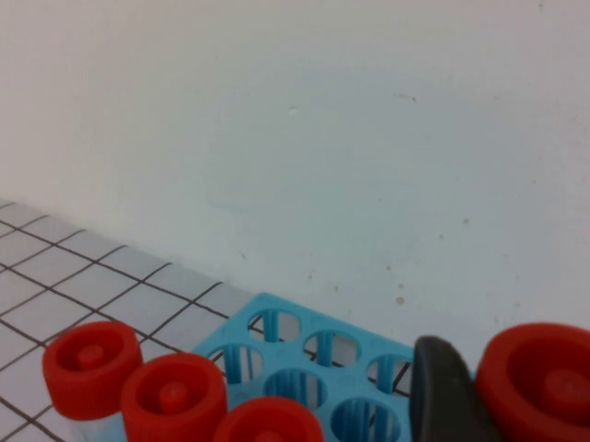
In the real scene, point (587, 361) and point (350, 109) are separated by 17.5 centimetres, point to point.
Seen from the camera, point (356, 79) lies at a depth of 25.1 centimetres.
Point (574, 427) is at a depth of 9.2 centimetres.
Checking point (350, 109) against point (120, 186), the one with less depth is point (350, 109).
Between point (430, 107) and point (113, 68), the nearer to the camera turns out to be point (430, 107).
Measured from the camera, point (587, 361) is 10.6 centimetres away.
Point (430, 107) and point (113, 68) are 19.3 centimetres apart.
